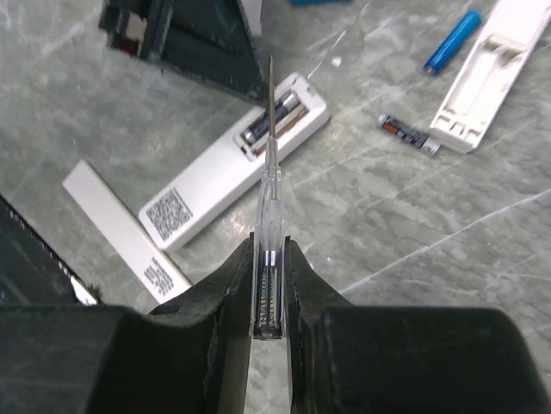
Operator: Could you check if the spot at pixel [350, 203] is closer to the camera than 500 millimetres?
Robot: Yep.
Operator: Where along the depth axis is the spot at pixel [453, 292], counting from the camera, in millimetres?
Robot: About 217 millimetres from the camera.
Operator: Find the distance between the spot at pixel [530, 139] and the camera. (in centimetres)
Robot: About 20.8 centimetres from the camera.
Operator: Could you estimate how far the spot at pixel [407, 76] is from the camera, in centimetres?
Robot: 22.3 centimetres, roughly.
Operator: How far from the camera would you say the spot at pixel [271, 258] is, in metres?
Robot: About 0.132 metres.
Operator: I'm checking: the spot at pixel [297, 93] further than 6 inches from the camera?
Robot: Yep.
